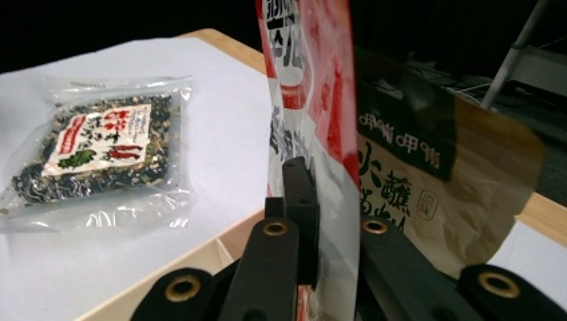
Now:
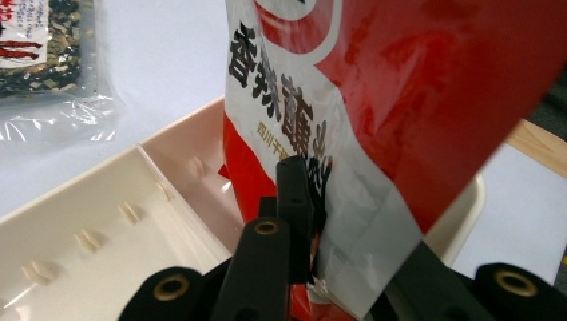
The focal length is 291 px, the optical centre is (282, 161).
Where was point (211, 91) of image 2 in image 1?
[264, 183]
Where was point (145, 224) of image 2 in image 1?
hidden
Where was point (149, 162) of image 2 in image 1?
[218, 254]
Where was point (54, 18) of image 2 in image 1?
[152, 126]
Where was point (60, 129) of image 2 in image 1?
[149, 216]
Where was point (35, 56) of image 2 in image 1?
[137, 157]
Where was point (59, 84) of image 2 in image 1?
[151, 179]
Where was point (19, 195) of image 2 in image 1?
[115, 272]
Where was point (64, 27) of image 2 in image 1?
[159, 132]
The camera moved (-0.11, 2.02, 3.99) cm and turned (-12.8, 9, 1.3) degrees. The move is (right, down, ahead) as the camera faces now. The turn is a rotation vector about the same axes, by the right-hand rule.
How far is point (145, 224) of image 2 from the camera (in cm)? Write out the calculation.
Match in image 1: hidden, so can't triangulate
Estimated depth ≈ 18.1 cm
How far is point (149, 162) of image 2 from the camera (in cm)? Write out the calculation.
Match in image 1: (218, 254)
Lens distortion: small
Without the rotation = (218, 254) rotated by (12.8, -9, -1.3) degrees = (173, 191)
Disparity in y = 191 - 162 = 29 px
Pixels from centre = 191 - 161 = 30 px
Depth = (focal length · move down - pixels from centre · move ahead) / disparity = (291 · 2.02 - 30 · 3.99) / 29 = (587.82 - 119.7) / 29 = 468.12 / 29 = 16.1 cm
